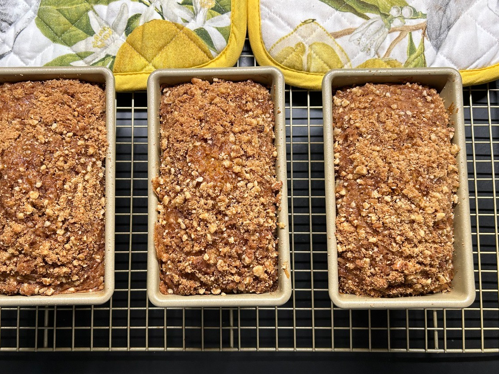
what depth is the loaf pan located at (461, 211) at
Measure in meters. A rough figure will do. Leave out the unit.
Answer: 0.34
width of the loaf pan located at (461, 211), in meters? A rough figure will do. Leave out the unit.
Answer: 0.09
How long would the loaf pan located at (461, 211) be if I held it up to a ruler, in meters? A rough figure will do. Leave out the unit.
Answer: 0.15
